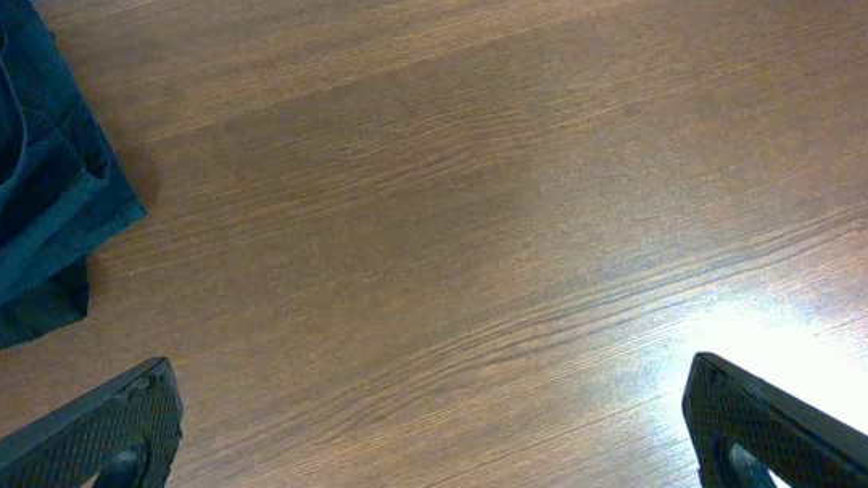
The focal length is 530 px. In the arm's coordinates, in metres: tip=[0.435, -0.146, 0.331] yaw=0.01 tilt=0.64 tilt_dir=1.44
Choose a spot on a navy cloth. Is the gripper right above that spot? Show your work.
Navy cloth: pixel (28, 198)
Going straight down, the gripper lands at: (390, 312)
Gap right in the image ~ -0.259 m
Gap up in the image ~ 0.078 m
Image right, in the arm's axes = (cos(yaw), sin(yaw)) = (cos(0.01), sin(0.01)) = (1.000, 0.010)
Image up, in the arm's axes = (-sin(yaw), cos(yaw)) = (-0.010, 1.000)
Move = gap right * image right + gap up * image up = -0.259 * (1.000, 0.010) + 0.078 * (-0.010, 1.000) = (-0.260, 0.075) m
New position = tip + move = (0.435, -0.146) + (-0.260, 0.075) = (0.175, -0.071) m
Distance to move = sqrt((-0.260)**2 + 0.075**2) = 0.271 m
Lined up (within 0.02 m)? 0.271 >= 0.02, so no
